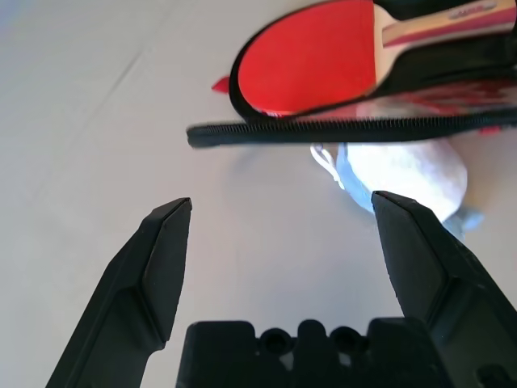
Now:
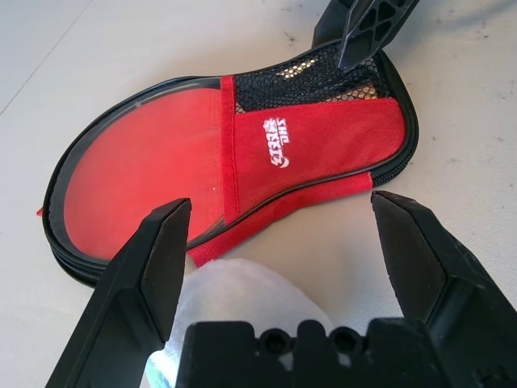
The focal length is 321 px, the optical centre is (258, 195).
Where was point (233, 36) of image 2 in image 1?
out of view
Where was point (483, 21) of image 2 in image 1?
out of view
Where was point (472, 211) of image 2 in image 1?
out of view
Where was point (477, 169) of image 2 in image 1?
out of view
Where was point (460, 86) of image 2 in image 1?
out of view
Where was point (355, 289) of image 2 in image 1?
[466, 159]
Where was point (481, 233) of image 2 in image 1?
out of view
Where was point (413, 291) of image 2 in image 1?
on the gripper
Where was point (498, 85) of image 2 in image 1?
out of view
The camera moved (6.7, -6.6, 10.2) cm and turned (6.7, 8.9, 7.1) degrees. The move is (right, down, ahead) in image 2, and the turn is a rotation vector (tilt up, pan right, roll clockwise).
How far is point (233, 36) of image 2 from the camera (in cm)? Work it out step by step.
Match in image 1: out of view, so can't triangulate
Depth: about 32.5 cm
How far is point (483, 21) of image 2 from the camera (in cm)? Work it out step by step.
Match in image 1: out of view, so can't triangulate
Depth: about 24.3 cm
